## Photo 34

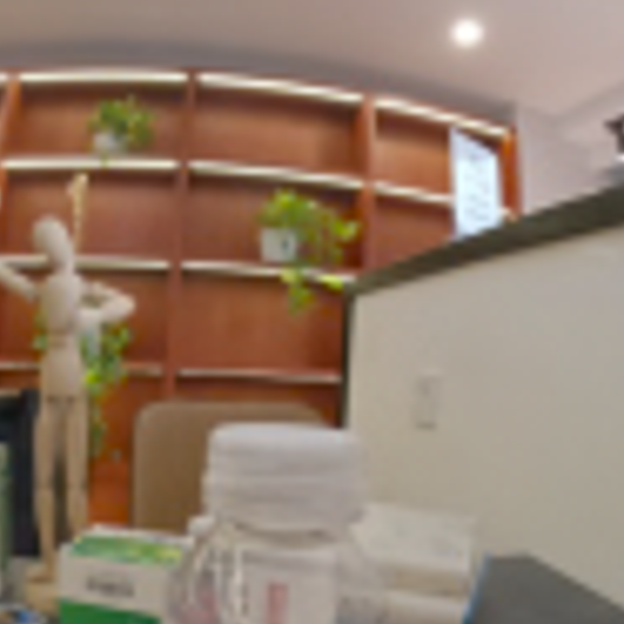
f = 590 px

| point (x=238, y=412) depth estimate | 108 cm |
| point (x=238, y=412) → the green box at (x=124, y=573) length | 73 cm |
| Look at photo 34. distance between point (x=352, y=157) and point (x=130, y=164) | 102 cm |
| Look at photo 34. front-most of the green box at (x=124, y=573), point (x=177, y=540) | the green box at (x=124, y=573) |
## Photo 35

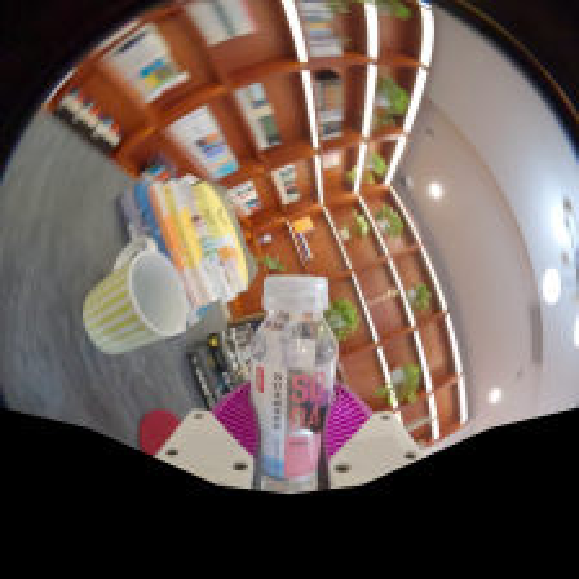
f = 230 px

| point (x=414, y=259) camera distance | 231 cm |
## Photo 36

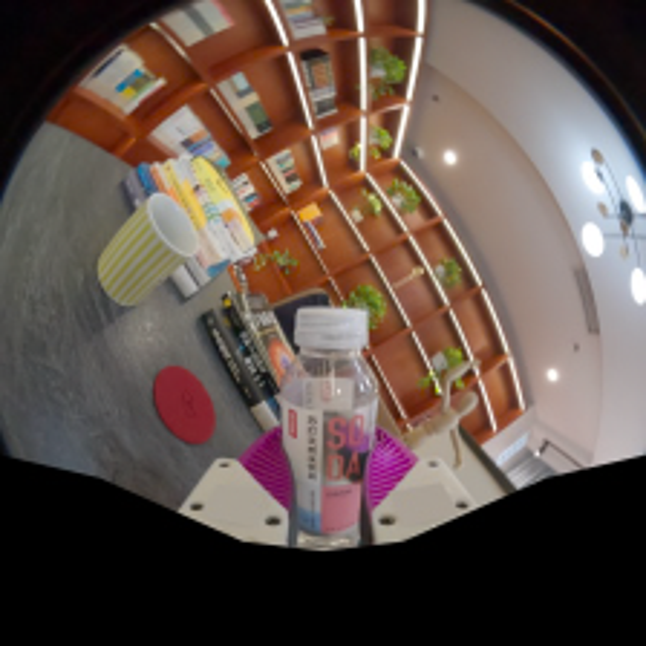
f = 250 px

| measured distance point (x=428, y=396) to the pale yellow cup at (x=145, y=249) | 266 cm |
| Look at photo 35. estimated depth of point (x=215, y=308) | 48 cm |
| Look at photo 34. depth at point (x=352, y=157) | 275 cm |
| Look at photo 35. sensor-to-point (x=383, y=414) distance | 9 cm |
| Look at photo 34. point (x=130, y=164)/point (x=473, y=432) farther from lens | point (x=130, y=164) |
